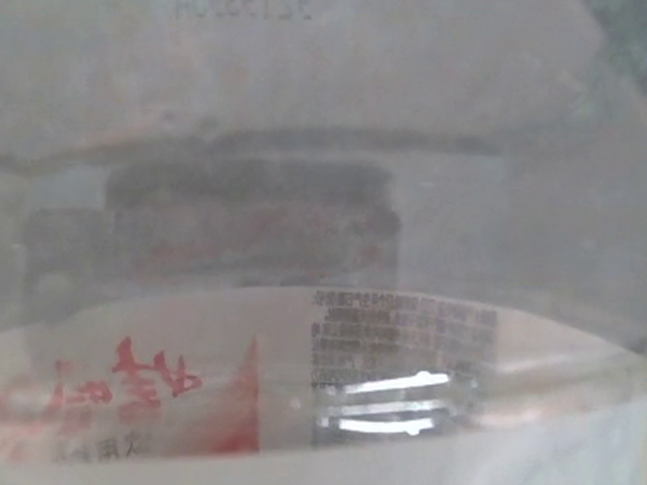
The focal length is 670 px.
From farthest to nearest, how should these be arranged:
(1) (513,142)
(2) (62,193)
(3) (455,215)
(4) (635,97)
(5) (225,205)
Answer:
(4) (635,97)
(1) (513,142)
(3) (455,215)
(5) (225,205)
(2) (62,193)

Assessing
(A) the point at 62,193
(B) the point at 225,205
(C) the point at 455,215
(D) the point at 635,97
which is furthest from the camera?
(D) the point at 635,97

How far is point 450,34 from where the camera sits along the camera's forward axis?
1.182 ft

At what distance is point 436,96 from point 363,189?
0.068 metres

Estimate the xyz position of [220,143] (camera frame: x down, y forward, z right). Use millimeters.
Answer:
(-44, 301, -46)

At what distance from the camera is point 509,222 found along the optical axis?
0.334 m

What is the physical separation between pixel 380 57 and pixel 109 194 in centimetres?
15.1

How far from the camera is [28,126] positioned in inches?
10.81

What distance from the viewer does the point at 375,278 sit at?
304 millimetres

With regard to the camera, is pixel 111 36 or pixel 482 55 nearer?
pixel 111 36

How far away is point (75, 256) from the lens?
264 millimetres

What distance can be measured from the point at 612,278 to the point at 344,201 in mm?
143

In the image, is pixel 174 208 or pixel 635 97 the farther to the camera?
pixel 635 97

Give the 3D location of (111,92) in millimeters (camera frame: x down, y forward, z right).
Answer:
(-65, 292, -93)

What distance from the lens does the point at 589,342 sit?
1.089 ft

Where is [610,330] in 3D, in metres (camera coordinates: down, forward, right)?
(0.044, 0.336, 0.140)

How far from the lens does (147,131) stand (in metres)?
0.291

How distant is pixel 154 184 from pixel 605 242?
0.738 ft

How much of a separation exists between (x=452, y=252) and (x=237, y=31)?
0.474ft

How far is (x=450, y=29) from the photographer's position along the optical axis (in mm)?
361

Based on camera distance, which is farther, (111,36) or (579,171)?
(579,171)

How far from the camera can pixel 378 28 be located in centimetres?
34.7

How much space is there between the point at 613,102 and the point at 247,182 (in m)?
0.216
